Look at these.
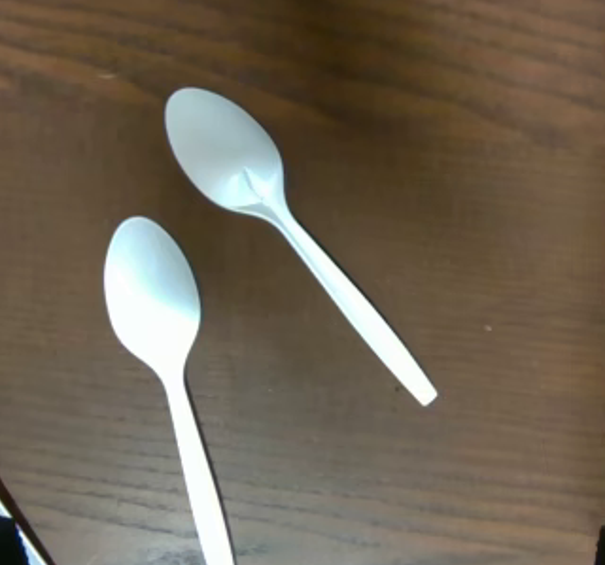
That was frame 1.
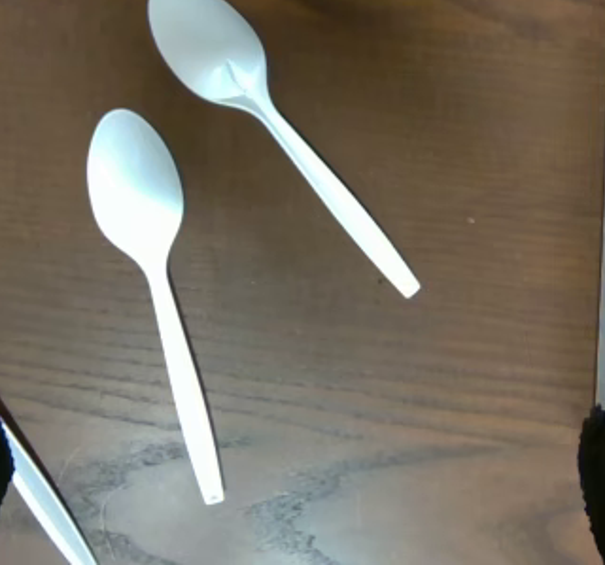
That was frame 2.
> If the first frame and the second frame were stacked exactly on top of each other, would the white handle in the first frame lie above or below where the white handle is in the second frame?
Below.
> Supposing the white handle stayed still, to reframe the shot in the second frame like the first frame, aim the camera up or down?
Up.
